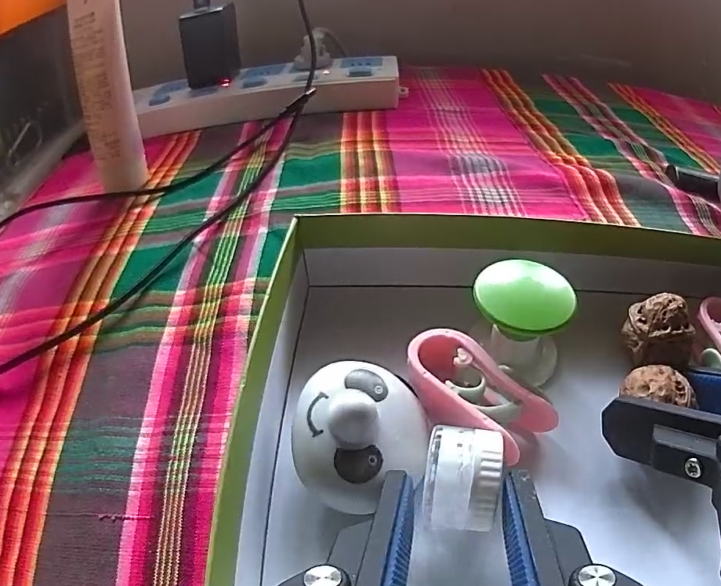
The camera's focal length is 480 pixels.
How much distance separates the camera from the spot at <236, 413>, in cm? 11.6 centimeters
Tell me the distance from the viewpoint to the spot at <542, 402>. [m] 0.133 meters
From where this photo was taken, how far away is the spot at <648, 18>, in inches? 17.0 inches
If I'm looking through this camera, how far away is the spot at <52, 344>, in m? 0.187 meters
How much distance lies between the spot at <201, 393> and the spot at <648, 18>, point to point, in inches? 23.3 inches
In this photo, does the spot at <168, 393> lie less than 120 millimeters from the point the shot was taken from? no
